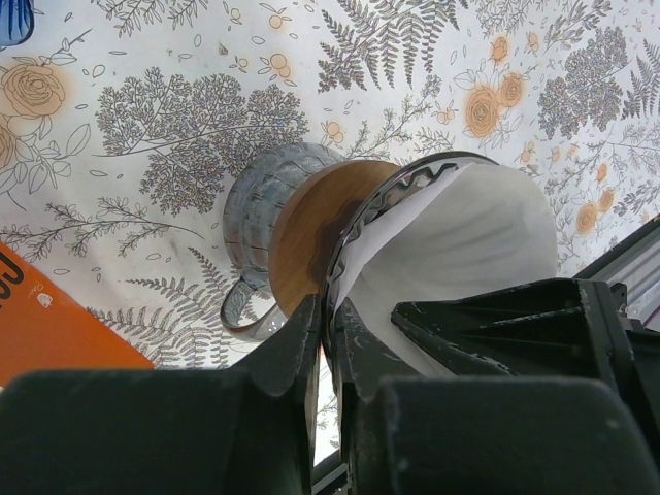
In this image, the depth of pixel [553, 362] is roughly 0.14 m.
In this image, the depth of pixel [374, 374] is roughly 0.08 m.
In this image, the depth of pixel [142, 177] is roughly 0.25 m.
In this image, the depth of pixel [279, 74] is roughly 0.27 m.
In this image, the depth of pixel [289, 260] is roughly 0.19 m.
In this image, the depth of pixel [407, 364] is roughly 0.08 m.
